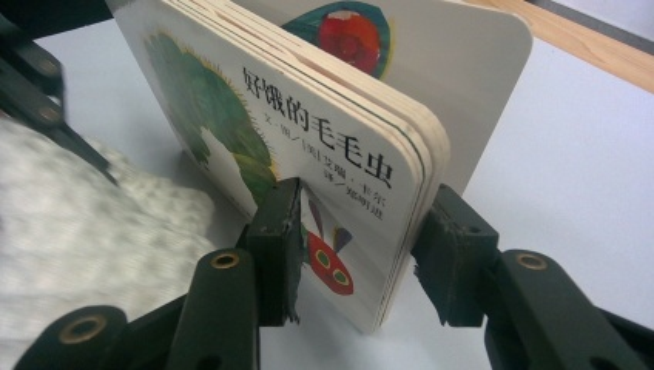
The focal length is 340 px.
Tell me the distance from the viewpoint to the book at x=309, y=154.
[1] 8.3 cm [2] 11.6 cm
1
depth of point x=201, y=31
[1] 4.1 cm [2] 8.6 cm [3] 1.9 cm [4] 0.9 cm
2
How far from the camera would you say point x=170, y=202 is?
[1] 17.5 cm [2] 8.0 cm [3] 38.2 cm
1
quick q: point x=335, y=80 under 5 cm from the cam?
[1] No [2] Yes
1
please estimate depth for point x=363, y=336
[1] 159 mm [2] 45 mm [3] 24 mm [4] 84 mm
1
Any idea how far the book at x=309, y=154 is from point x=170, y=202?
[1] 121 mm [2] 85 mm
1
